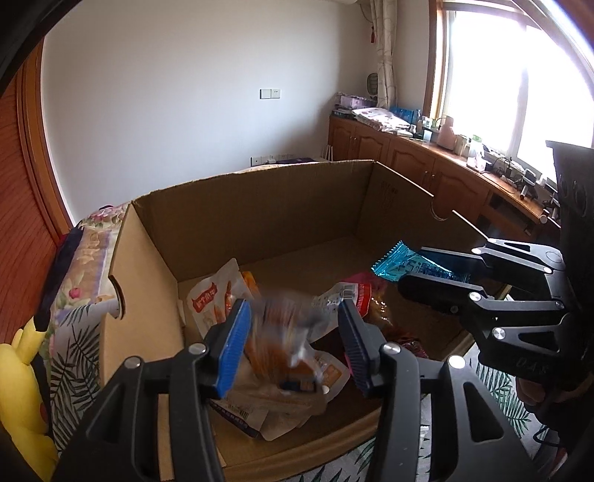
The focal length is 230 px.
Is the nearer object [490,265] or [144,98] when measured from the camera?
[490,265]

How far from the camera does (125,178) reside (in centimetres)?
141.1

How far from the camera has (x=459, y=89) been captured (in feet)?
3.556

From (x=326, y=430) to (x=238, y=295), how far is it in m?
0.149

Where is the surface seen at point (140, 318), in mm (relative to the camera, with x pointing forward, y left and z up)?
(131, 111, -52)

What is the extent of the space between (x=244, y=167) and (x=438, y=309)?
1.992m

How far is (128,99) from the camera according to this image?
1.057m

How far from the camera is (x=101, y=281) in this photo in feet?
1.667

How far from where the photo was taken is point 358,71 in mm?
1650

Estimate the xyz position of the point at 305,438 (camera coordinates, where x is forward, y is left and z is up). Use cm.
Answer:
(14.0, -0.8, -16.0)

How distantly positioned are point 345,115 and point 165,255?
1960 mm

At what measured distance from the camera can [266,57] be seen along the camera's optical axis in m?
1.324

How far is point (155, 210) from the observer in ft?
0.652

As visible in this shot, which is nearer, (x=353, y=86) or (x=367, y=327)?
(x=367, y=327)

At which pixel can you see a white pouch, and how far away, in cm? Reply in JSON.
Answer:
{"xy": [211, 296], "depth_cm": 21.4}

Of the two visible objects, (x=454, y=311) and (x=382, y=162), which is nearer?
(x=454, y=311)

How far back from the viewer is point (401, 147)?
4.285ft

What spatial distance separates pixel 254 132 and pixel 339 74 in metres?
0.973

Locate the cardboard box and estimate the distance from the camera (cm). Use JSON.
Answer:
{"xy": [259, 207], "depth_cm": 25.3}
